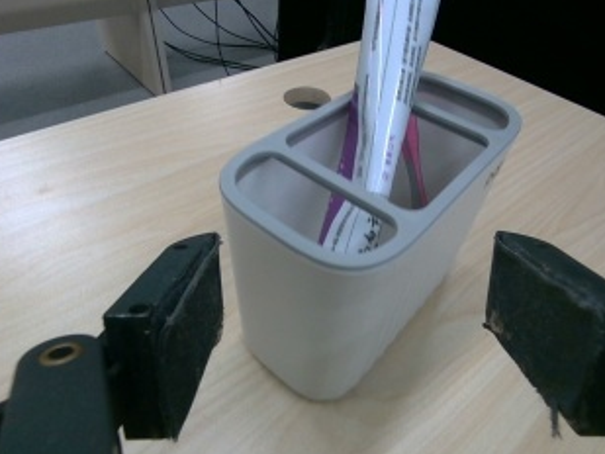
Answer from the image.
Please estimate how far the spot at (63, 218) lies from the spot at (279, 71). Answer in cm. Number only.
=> 28.9
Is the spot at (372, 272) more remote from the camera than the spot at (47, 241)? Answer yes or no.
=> no
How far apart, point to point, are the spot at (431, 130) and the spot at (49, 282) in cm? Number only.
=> 23.4
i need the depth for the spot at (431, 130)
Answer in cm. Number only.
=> 21.0
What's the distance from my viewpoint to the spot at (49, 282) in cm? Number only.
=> 25.7
